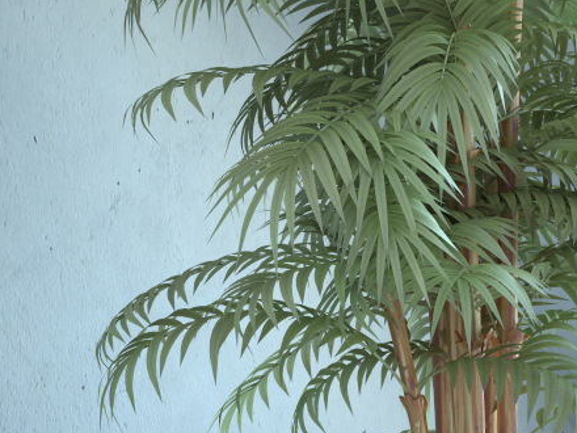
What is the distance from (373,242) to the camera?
1185mm

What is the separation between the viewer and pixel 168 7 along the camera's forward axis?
2588 mm

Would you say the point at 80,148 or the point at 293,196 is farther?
the point at 80,148

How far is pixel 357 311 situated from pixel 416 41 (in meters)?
0.34

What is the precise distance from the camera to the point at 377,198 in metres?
1.18

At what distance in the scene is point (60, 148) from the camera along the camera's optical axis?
2389 millimetres

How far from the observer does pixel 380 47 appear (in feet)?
5.06

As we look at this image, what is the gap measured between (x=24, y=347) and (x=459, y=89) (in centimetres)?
131

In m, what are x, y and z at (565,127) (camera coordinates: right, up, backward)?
(0.39, 0.12, -1.65)

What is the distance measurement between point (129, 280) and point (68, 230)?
0.18m

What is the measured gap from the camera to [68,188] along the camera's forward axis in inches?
94.3

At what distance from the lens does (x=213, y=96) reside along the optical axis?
265 cm

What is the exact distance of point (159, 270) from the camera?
8.30ft

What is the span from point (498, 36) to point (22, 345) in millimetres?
1287

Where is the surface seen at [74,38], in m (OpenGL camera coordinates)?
(-0.45, 0.37, -2.42)

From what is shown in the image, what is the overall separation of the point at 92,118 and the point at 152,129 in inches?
6.0

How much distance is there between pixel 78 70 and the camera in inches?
95.6

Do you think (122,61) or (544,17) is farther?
(122,61)

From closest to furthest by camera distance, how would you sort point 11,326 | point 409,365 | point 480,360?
point 480,360 < point 409,365 < point 11,326

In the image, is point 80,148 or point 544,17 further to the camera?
point 80,148

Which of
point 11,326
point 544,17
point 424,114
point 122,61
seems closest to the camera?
point 424,114

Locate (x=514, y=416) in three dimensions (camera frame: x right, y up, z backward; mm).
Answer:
(299, -266, -1557)

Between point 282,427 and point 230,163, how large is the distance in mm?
630
